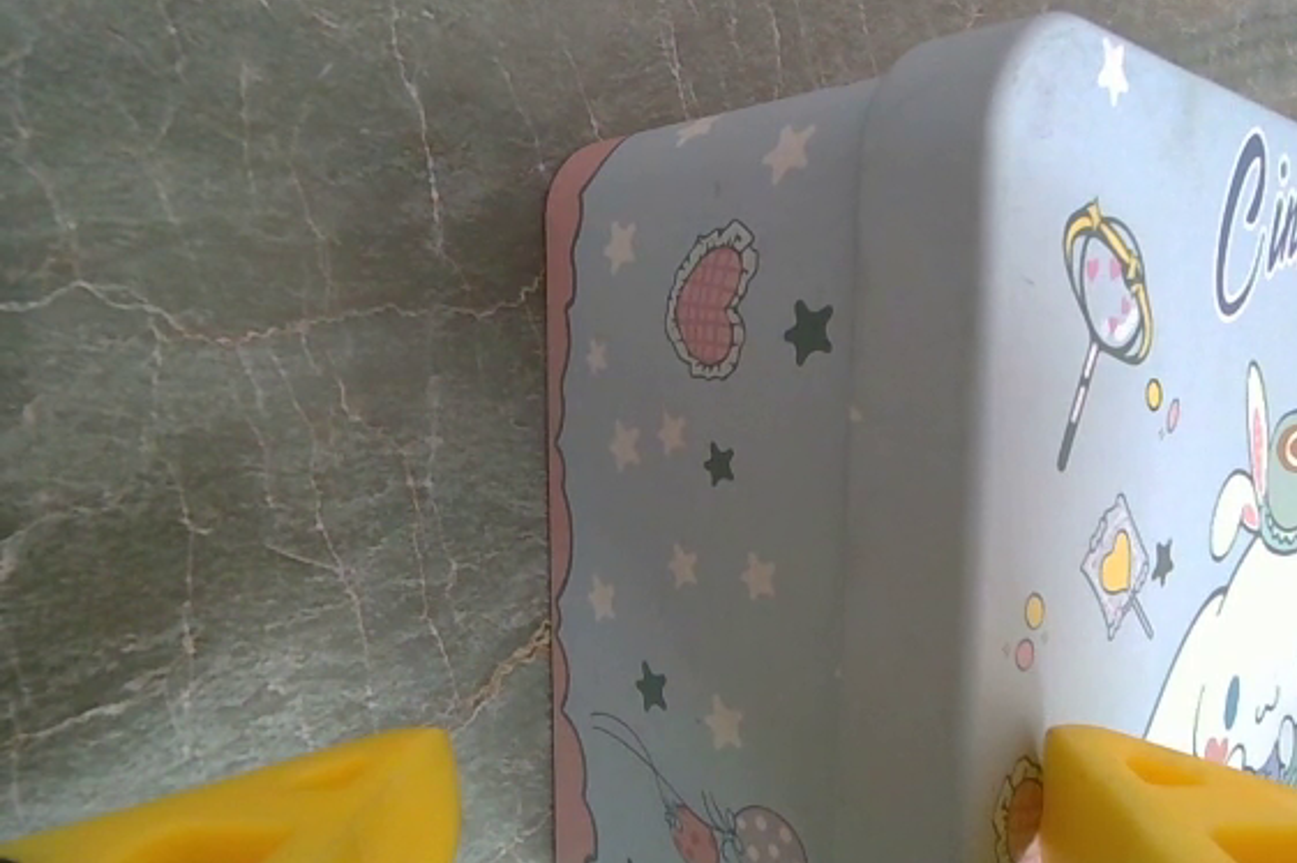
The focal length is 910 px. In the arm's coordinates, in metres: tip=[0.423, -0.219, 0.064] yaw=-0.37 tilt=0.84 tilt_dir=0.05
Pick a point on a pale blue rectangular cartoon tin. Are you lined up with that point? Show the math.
Pale blue rectangular cartoon tin: at (986, 370)
Going straight down, the gripper lands at: (738, 771)
Error right in the picture ≈ 0.006 m
Error up in the picture ≈ 0.042 m
Picture right, in the arm's axes = (cos(yaw), sin(yaw)) = (cos(-0.37), sin(-0.37)) = (0.932, -0.362)
Picture up, in the arm's axes = (-sin(yaw), cos(yaw)) = (0.362, 0.932)
Move = error right · picture right + error up · picture up = 0.006 · (0.932, -0.362) + 0.042 · (0.362, 0.932) = (0.021, 0.037) m
Goal = tip + move = (0.423, -0.219) + (0.021, 0.037) = (0.444, -0.182) m
Distance to move = √(0.021² + 0.037²) = 0.043 m
Lined up (within 0.02 m)? 0.043 ≥ 0.02, so no
